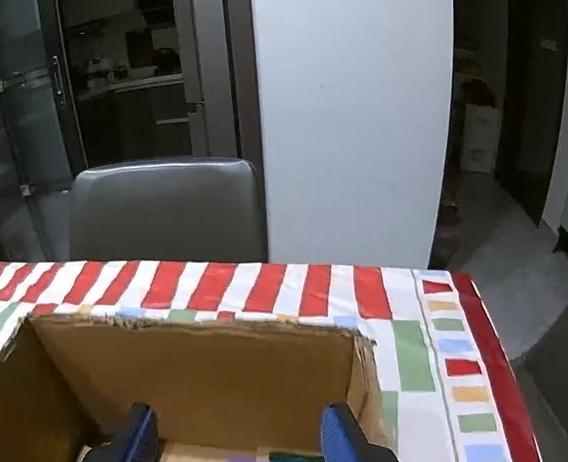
I need the depth offset of the spot at pixel (533, 83) relative to the spot at pixel (34, 186), please. approx. 0.81 m
I need the depth offset of the spot at pixel (376, 236) relative to the spot at pixel (292, 19), please. approx. 0.31 m
I need the depth offset of the spot at pixel (203, 36) relative to the spot at pixel (123, 212), please. approx. 0.61 m
does the spot at pixel (280, 116) exceed 2.4 m in distance from the camera
True or false? false
Between the spot at pixel (203, 36) and the spot at pixel (280, 116), what's the distance? approx. 0.44 m
